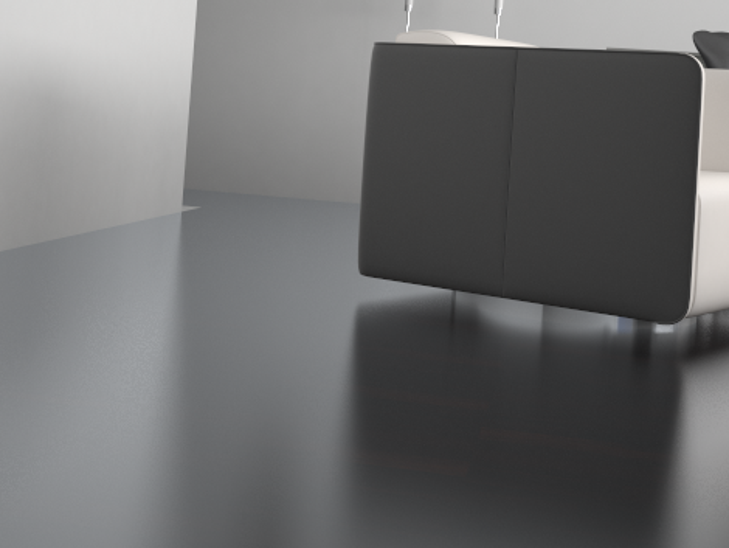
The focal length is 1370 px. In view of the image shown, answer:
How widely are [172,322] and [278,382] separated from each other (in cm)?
60

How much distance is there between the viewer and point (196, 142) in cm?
714

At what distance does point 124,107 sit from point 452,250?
6.08 feet

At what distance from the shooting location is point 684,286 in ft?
10.3

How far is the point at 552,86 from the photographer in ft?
10.8

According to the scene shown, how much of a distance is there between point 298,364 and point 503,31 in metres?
4.52

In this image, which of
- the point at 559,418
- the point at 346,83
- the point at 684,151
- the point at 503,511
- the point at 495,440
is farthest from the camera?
the point at 346,83

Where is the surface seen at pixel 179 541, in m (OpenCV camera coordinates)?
(-0.20, 0.29, 1.54)

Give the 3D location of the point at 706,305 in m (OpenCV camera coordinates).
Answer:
(0.78, 0.06, 3.25)

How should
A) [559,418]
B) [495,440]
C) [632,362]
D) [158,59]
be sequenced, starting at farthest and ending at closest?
[158,59] > [632,362] > [559,418] > [495,440]

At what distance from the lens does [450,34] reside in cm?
352

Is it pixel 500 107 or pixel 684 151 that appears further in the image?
pixel 500 107

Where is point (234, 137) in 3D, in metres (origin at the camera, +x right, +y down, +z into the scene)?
(-0.68, -0.71, 7.10)

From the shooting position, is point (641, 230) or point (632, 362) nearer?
point (632, 362)

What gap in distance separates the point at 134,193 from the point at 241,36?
2.18m

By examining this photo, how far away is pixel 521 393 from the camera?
8.23ft

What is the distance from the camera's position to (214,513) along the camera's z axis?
65.1 inches

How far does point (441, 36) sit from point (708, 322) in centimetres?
100

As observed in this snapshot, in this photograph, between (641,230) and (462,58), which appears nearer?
(641,230)

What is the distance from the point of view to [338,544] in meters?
1.58

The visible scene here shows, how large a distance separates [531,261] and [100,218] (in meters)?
1.93

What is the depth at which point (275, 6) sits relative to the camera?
7.00 m

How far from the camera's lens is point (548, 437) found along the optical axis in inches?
86.2
